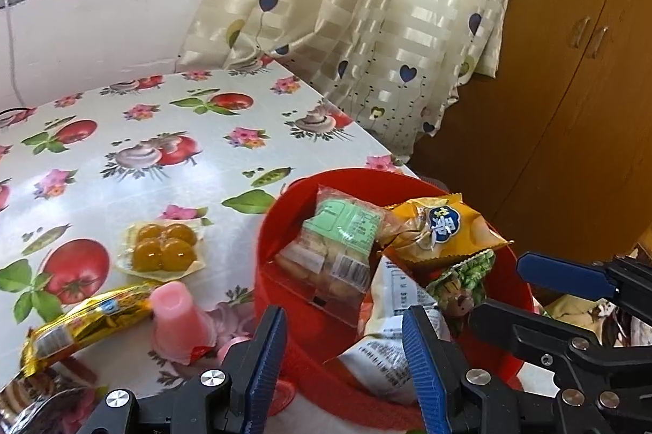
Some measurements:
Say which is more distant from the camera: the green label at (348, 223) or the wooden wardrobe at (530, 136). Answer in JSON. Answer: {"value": "wooden wardrobe"}
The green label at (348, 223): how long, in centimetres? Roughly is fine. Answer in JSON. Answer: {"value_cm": 4}
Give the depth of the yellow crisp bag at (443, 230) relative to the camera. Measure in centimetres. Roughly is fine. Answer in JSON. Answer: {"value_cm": 24}
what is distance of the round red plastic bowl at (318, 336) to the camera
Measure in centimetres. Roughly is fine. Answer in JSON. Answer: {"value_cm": 22}
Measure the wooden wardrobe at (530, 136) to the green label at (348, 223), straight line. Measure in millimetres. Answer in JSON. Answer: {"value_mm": 826}
